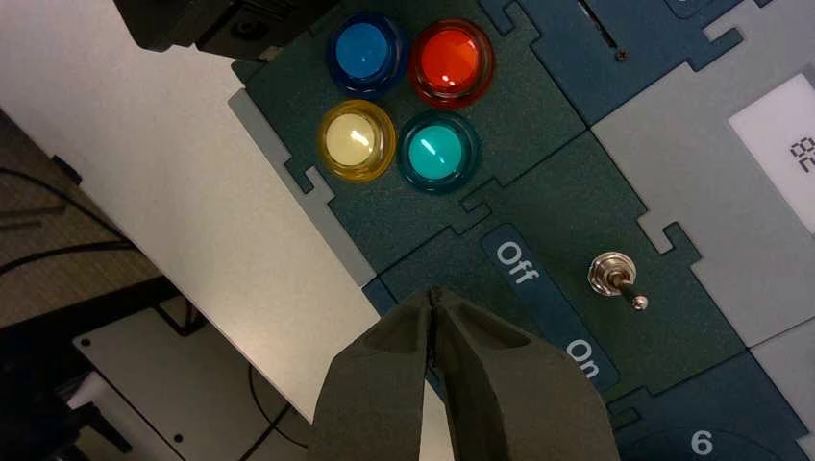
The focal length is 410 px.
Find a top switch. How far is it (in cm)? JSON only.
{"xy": [613, 280], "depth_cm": 14.9}
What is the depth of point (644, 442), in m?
0.157
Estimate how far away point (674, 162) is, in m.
0.143
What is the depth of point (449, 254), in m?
0.162
